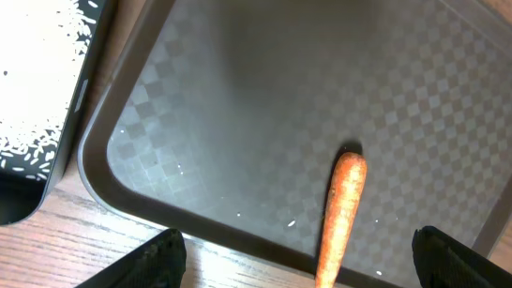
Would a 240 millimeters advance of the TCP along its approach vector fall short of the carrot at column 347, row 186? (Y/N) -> N
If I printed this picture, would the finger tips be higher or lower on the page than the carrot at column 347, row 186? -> lower
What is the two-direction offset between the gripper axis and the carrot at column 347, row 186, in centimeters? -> 4.1 to the right; 8.4 down
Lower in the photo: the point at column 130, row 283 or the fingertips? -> the point at column 130, row 283
